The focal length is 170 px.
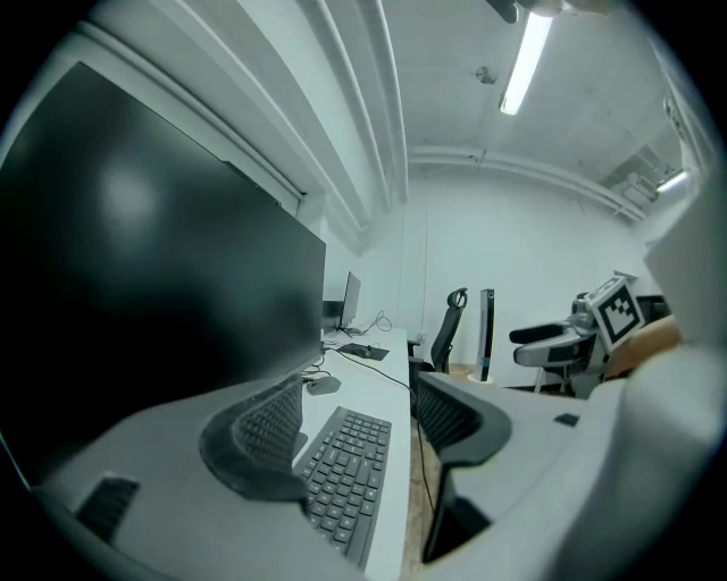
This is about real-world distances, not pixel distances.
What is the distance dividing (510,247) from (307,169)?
2375 millimetres

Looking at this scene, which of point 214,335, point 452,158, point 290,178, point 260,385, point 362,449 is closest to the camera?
point 260,385

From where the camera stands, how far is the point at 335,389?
480 mm

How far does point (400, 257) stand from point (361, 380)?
175.8cm

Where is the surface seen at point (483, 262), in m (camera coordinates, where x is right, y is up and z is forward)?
(1.459, 0.335, 1.838)

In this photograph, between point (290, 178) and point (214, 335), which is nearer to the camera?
point (214, 335)

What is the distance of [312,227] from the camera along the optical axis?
1.147 meters

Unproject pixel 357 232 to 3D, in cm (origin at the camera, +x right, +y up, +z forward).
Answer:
(-7.9, 71.4, 204.4)

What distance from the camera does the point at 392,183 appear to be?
6.850 feet

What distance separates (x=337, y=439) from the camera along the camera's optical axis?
262 millimetres

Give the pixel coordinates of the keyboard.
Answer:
(347, 477)

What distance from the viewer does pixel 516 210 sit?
1748 mm

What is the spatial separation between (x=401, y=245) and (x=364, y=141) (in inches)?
53.63

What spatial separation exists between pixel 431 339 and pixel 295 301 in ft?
6.355

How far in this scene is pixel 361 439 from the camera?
10.79 inches

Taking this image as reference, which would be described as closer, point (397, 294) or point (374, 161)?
point (374, 161)

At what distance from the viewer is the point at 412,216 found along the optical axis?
210.6 cm

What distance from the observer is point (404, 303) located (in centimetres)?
204.1
